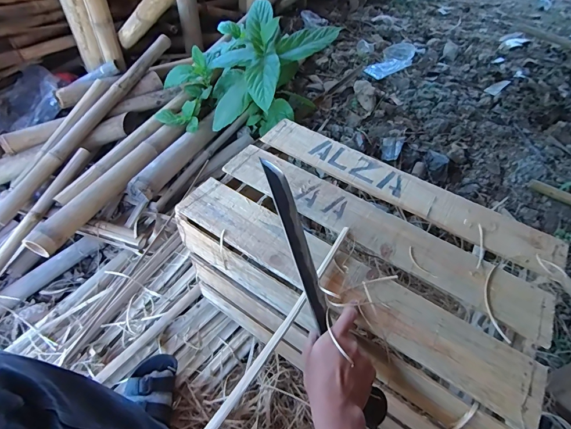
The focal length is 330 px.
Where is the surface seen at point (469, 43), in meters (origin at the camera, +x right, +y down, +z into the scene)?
(1.058, -0.985, 1.863)

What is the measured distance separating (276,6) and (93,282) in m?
1.57

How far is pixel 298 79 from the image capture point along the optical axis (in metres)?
1.56

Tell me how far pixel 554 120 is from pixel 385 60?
31.08 inches

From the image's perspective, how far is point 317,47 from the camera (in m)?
0.98

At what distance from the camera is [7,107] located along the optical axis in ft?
4.13

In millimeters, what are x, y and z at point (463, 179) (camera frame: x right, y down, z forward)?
(667, -130, 1225)

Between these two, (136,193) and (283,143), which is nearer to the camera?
(283,143)

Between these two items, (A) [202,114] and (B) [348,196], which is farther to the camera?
(A) [202,114]

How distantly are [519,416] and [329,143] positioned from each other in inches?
21.01

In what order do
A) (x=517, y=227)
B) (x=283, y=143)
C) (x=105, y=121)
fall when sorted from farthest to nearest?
(x=105, y=121), (x=283, y=143), (x=517, y=227)

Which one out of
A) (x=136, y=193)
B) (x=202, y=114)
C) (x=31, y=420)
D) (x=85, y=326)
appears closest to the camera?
(x=31, y=420)

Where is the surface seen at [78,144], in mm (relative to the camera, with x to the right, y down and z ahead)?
(-664, -225, 1038)

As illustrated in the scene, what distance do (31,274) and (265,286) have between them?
70.5 centimetres

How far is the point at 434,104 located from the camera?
1.45 m

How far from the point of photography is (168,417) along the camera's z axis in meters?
0.66

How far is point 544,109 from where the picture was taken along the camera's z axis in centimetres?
142.7

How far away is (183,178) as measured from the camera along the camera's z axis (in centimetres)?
103.5

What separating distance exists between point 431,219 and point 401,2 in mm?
2201

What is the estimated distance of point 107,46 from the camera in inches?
46.49

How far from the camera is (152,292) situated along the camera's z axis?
84.6cm

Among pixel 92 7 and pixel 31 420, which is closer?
pixel 31 420

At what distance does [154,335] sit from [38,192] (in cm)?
56.7
